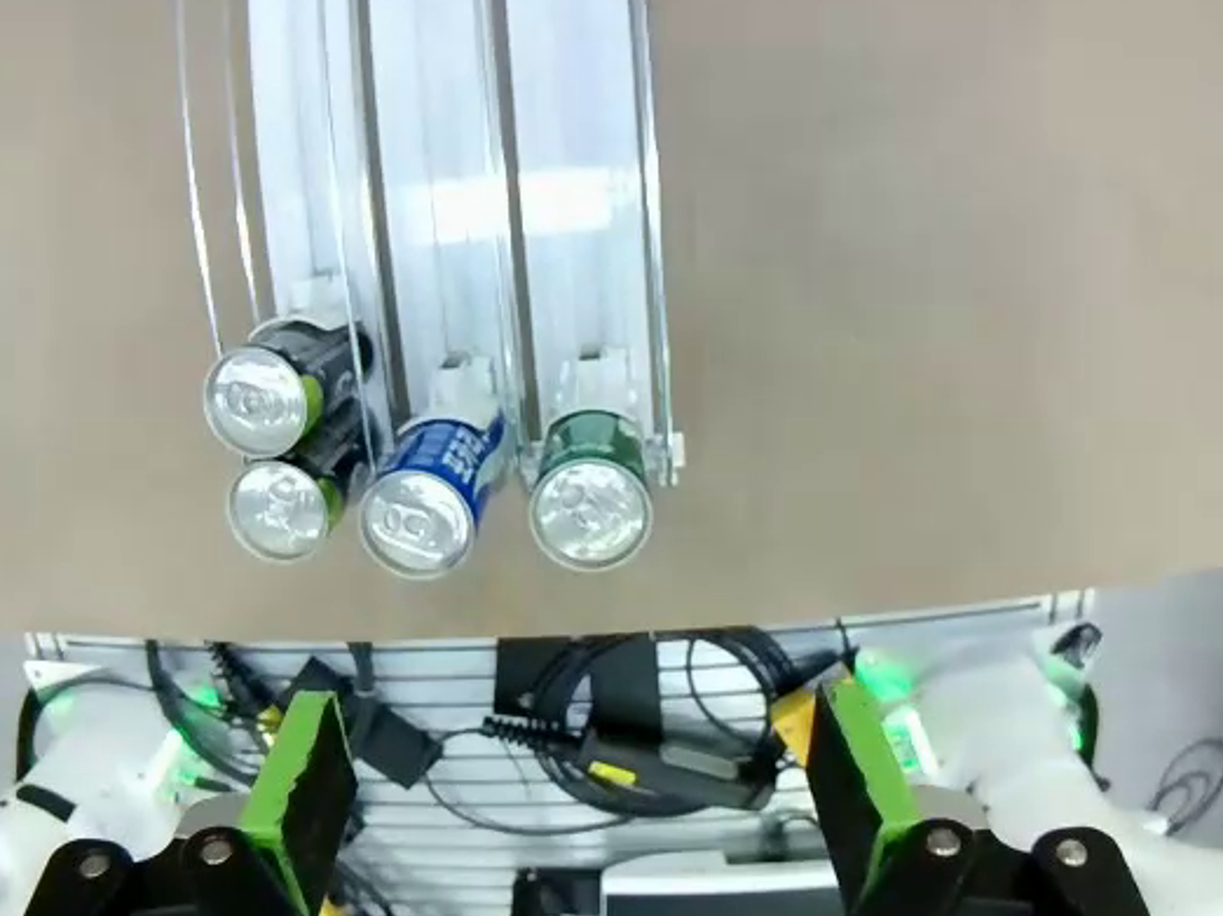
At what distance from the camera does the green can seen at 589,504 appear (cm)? It's roughly 35.6 centimeters from the lens.
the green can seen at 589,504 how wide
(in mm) The green can seen at 589,504: about 47 millimeters.
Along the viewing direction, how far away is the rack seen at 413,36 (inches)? The rack seen at 413,36 sits about 16.6 inches away.
